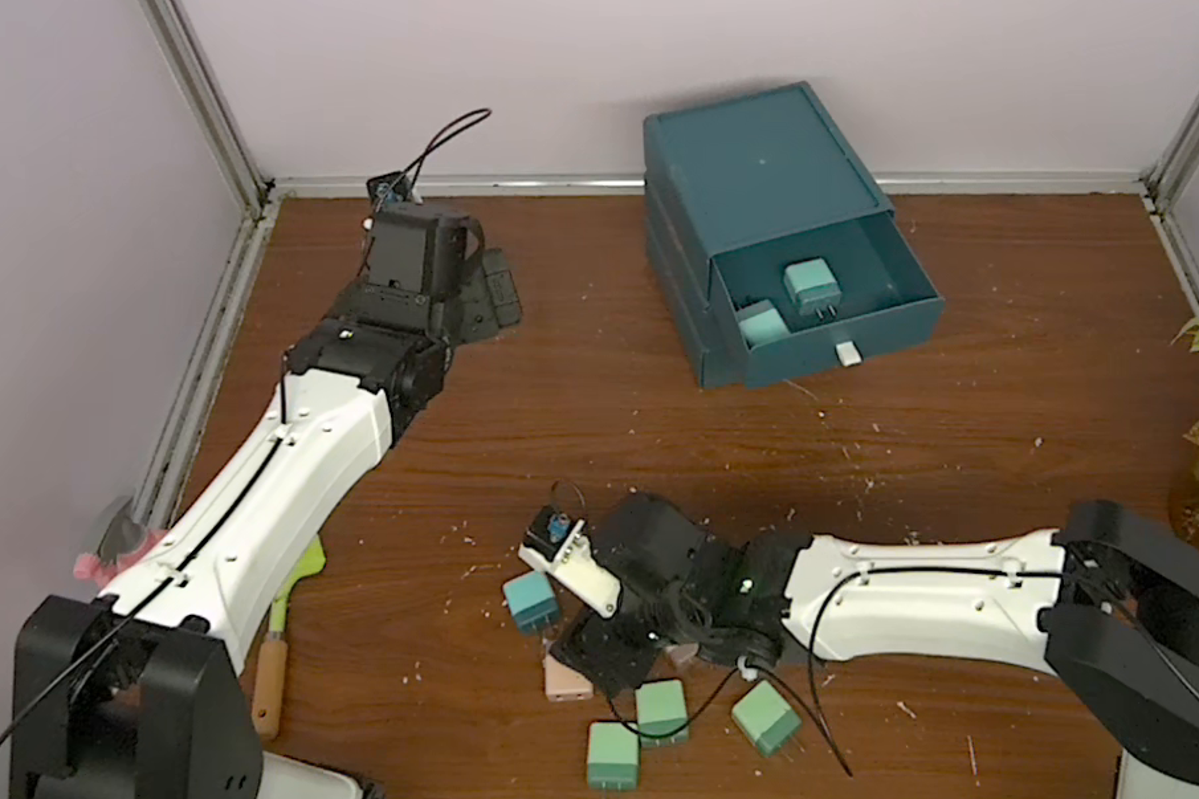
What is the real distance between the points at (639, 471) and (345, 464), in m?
0.468
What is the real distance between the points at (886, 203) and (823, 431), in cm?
25.7
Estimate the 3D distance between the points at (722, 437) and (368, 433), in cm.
49.6
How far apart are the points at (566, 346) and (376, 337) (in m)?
0.470
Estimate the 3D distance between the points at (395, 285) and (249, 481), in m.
0.177
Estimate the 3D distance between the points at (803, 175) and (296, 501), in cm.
58.5
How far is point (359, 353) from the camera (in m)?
0.601
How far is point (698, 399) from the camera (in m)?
1.045
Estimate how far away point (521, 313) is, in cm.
80.1
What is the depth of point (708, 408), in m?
1.025
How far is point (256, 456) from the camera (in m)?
0.524
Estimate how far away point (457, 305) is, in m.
0.754
